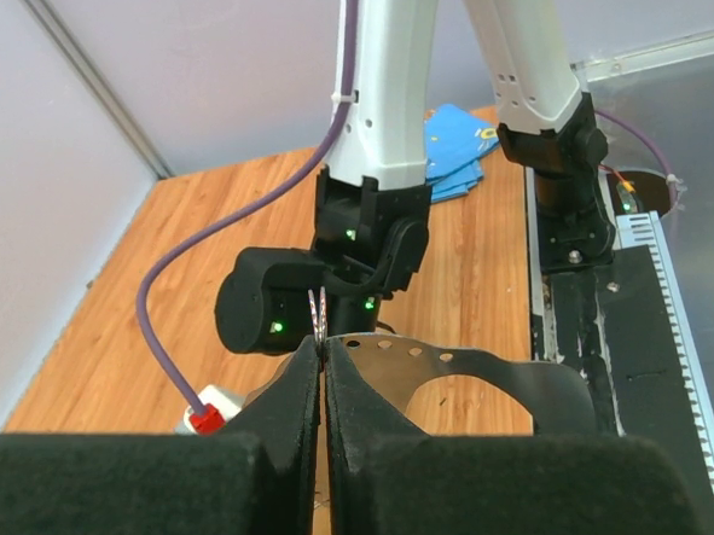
Prompt: Of the two, point x=674, y=353 and point x=195, y=106, which one is farther back? Use a full sentence.
Response: Depth comparison of point x=674, y=353 and point x=195, y=106: the farther is point x=195, y=106.

Prompt: I'd like the distance from the camera to point x=88, y=424. Use a full sentence.
Response: By my estimate, point x=88, y=424 is 64.6 cm from the camera.

Prompt: camera to point x=227, y=268 distance pls
Use a full sentence.
Response: From the viewpoint of this photo, point x=227, y=268 is 76.8 cm away.

